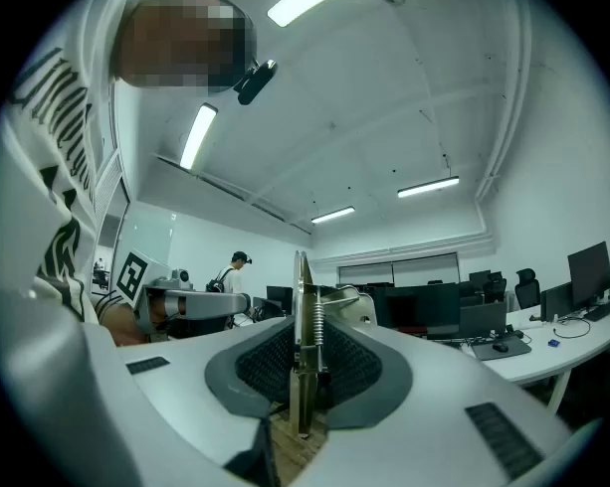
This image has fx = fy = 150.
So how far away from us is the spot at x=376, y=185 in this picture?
3.27 m

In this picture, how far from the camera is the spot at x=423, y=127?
1.69 m

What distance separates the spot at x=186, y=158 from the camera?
1.69 m

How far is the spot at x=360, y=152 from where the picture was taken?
2.48 m

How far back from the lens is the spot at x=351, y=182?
3.30 m

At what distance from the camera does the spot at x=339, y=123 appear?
1.98 m

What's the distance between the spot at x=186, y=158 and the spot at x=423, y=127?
3.69 m

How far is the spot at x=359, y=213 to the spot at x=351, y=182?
1.45 m

